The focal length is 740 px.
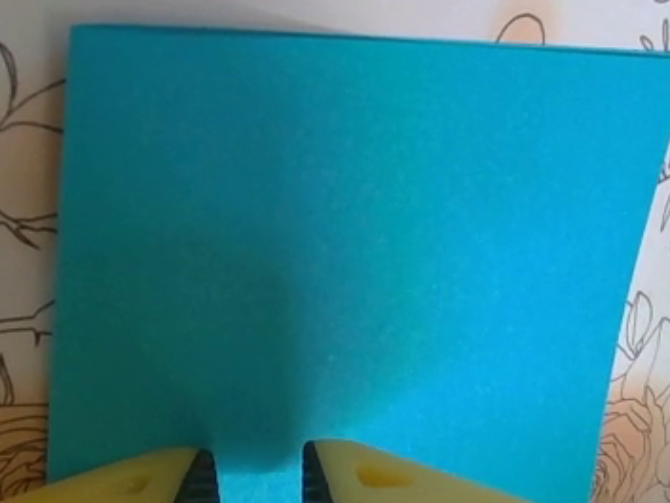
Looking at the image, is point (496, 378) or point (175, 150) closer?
point (175, 150)

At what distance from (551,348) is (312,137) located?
58 mm

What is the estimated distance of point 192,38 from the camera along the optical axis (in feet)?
0.233

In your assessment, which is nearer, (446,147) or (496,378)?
(446,147)

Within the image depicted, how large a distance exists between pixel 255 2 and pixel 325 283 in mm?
35

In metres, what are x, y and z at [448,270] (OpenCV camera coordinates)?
(0.015, 0.002, 0.102)

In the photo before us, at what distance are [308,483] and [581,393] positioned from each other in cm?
6.0

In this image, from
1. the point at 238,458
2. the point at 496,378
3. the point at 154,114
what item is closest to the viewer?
the point at 154,114

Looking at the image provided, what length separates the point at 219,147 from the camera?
0.252 feet

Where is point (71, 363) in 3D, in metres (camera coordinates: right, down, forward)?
(-0.028, 0.012, 0.077)

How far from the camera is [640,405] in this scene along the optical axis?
0.479 feet

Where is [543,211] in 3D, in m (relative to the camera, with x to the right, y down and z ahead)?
(0.029, -0.006, 0.109)

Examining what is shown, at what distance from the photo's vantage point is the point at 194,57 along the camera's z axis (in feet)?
0.236

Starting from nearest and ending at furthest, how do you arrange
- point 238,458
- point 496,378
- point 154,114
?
1. point 154,114
2. point 238,458
3. point 496,378

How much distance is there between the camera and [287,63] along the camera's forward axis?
7.8cm

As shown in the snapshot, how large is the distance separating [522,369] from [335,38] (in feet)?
0.204

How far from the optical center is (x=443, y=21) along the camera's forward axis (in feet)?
0.291

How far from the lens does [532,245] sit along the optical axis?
11.0 cm

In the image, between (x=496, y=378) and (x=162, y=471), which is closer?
(x=162, y=471)

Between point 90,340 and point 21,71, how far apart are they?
2.9 centimetres

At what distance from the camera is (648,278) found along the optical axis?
13.2 cm

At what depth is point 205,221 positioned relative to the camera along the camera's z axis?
0.260 feet
